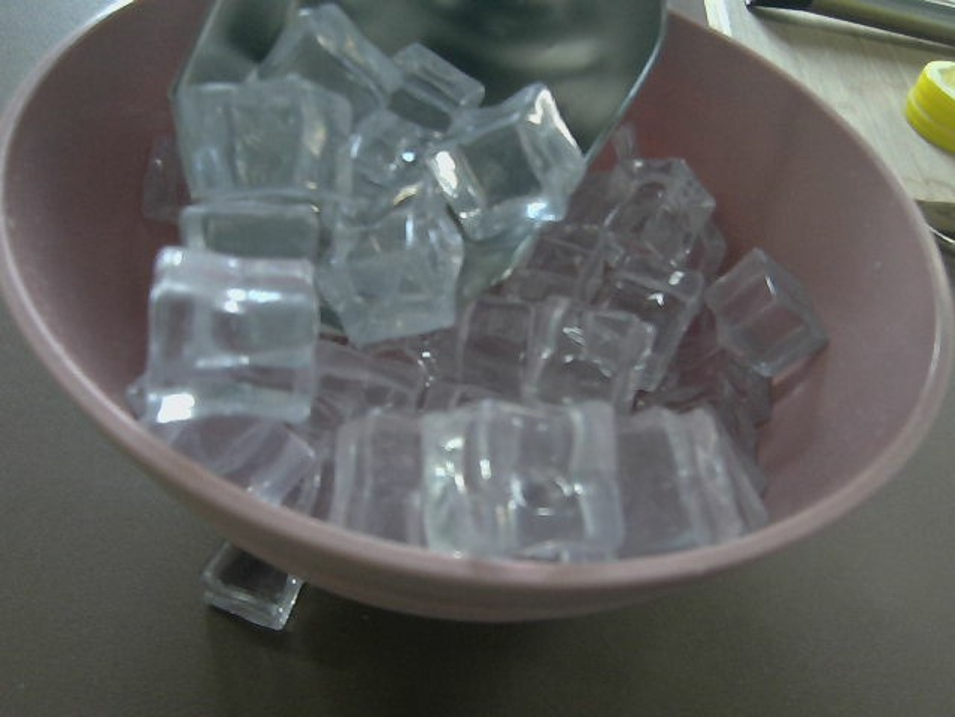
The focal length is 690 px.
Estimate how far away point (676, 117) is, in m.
0.22
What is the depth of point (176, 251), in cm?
12.9
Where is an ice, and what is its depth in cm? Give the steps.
Location: (767, 321)
Edge pixels: (726, 274), (800, 359)
Apparent span = √((800 - 726)² + (359 - 274)²) = 113 px
Actual span ≈ 3.0 cm
Depth = focal length · actual span / apparent span = 690 · 3.0 / 113 = 18.3 cm
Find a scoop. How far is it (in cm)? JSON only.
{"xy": [588, 48], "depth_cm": 18.8}
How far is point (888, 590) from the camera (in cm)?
21.1
